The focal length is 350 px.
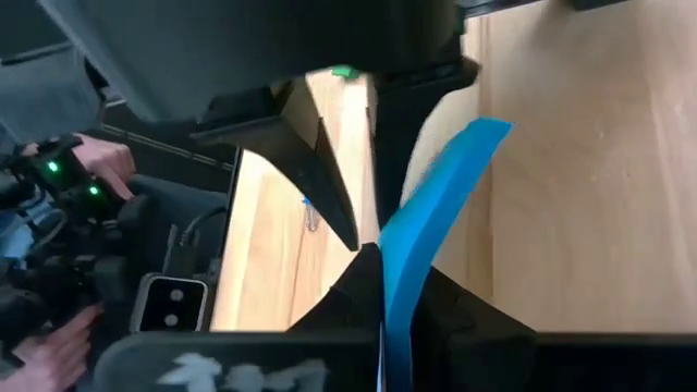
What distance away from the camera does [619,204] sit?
101 millimetres

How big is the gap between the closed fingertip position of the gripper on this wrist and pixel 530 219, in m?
0.053

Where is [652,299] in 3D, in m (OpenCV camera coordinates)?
(0.079, 0.026, 0.091)

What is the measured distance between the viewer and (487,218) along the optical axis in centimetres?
13.0

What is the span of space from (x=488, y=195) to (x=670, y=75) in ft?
0.201

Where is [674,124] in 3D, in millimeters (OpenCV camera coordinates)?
(89, -20, 96)

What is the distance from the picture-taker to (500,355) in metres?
0.042

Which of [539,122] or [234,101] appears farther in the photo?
[539,122]

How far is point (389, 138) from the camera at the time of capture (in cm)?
11.3

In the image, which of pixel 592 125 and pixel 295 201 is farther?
pixel 295 201

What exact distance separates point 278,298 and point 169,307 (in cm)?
9.5

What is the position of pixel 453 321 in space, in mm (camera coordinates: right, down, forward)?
(18, 21, 61)

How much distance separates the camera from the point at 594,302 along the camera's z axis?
0.100 meters

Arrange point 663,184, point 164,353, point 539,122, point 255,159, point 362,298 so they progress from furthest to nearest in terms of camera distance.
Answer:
1. point 255,159
2. point 539,122
3. point 663,184
4. point 362,298
5. point 164,353

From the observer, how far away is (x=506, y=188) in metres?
0.127

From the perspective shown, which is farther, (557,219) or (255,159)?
(255,159)

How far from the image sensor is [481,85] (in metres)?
0.147

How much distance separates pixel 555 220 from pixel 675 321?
38mm

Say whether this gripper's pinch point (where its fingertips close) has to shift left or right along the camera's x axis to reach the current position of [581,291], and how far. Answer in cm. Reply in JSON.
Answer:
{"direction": "right", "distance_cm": 5.7}

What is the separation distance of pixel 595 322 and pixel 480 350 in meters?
0.074

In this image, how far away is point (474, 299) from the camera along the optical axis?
6.9 cm

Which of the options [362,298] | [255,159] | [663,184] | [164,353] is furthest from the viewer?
[255,159]

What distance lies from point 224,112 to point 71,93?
0.045 metres

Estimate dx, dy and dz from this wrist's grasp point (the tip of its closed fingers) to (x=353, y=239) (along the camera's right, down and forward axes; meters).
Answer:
(-0.009, -0.001, 0.042)

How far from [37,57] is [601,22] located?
0.171m

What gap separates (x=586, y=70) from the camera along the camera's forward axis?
116 mm

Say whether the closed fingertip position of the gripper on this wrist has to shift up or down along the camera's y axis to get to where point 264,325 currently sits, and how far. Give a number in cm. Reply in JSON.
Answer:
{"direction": "down", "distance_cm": 6.4}
